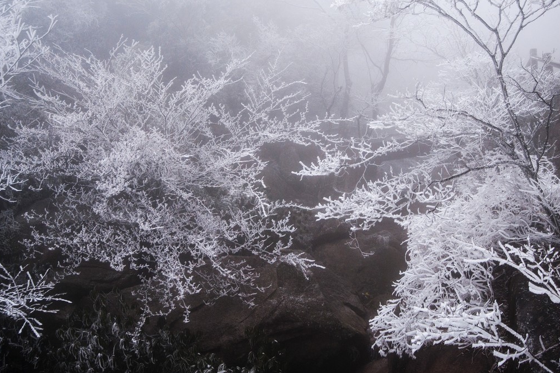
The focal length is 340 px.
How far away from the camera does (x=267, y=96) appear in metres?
8.83

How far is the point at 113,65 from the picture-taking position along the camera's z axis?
10.5m

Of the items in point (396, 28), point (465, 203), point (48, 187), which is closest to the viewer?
point (465, 203)

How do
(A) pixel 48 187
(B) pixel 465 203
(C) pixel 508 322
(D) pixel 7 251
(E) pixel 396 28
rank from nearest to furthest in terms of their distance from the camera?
(C) pixel 508 322 → (B) pixel 465 203 → (D) pixel 7 251 → (A) pixel 48 187 → (E) pixel 396 28

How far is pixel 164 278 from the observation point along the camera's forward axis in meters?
6.76

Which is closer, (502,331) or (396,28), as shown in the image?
(502,331)

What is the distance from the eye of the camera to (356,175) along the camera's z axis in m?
11.5

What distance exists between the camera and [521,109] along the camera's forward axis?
5715 millimetres

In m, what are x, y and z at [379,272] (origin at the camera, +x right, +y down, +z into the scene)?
(2.44, 2.08, 8.49)

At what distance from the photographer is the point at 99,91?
7.29 meters

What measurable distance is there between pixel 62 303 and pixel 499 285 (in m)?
7.65

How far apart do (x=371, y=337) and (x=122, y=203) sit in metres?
5.55

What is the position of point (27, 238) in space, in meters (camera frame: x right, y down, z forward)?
(-5.13, 1.04, 6.86)

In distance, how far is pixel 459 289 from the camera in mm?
4898

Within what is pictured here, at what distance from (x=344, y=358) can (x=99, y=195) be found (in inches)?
224

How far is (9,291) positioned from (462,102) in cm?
853

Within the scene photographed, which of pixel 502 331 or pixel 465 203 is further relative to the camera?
pixel 465 203

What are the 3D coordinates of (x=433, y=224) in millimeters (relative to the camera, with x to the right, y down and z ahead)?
(2450, 584, 5501)

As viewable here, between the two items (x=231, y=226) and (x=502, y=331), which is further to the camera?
(x=231, y=226)

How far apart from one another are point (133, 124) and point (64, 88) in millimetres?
4820

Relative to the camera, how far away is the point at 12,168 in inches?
260

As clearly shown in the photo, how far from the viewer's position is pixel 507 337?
15.0ft

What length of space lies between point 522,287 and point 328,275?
3.69 m
